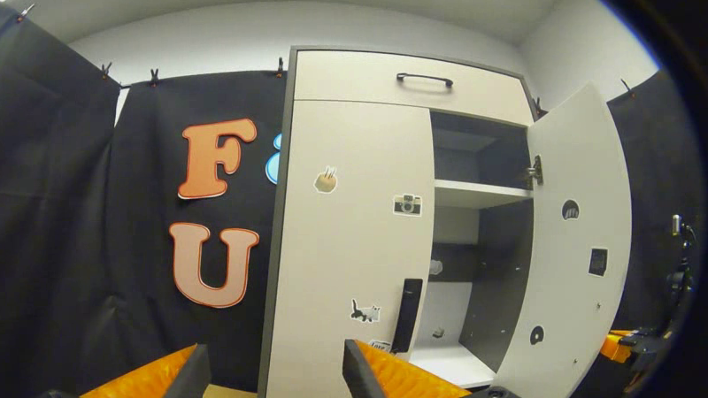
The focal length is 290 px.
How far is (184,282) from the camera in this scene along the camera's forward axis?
0.848m

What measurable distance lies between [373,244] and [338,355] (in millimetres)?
237

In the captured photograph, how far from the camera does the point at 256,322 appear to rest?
85.7 cm

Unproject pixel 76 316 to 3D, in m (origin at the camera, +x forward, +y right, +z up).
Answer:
(0.552, -0.951, -0.480)

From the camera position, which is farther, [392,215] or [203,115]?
[203,115]

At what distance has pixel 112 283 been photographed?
776 mm

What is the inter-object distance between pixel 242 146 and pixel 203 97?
0.340 meters

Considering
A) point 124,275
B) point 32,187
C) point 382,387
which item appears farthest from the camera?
point 124,275

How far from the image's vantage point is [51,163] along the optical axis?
1.704ft

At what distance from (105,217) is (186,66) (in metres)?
1.093

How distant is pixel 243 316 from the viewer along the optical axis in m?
0.855

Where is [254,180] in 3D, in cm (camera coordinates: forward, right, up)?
(93.5, -34.2, 7.5)

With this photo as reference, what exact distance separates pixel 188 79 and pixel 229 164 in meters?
0.561

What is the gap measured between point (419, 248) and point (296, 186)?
24.7cm

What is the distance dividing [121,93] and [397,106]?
1307mm

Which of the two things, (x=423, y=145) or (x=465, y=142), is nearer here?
(x=423, y=145)

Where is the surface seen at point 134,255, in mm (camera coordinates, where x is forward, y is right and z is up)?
(840, -847, -247)

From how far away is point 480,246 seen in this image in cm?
73.5

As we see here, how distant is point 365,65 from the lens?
52.9 cm

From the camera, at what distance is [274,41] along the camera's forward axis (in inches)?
60.73

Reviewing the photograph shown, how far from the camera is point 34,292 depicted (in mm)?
386

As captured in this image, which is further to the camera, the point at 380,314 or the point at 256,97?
the point at 256,97

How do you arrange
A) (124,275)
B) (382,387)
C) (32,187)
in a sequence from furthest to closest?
(124,275), (32,187), (382,387)
